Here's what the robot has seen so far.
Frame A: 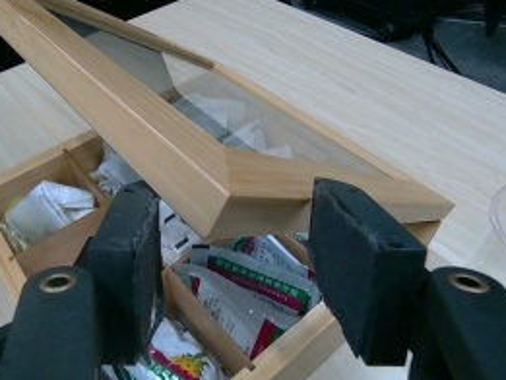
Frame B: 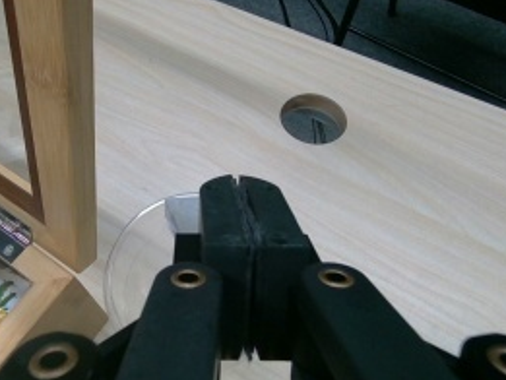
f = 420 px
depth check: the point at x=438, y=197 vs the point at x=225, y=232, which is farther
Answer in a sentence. It's the point at x=438, y=197.
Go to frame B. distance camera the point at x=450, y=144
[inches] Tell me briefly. Estimated at 13in.
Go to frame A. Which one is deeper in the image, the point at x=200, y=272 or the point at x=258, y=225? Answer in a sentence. The point at x=200, y=272 is further away.
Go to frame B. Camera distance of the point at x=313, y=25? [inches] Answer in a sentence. I'd say 53in.
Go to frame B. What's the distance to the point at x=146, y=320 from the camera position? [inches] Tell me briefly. Approximately 2in.
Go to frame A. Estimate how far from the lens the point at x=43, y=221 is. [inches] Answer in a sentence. The camera is 11in from the point at x=43, y=221.
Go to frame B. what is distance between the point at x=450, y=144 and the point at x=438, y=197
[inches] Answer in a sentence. It's about 2in.
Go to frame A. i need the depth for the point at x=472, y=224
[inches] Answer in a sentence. The depth is 15in.
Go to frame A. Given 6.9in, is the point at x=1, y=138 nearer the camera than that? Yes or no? no
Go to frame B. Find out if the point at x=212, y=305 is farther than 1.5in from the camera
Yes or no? yes
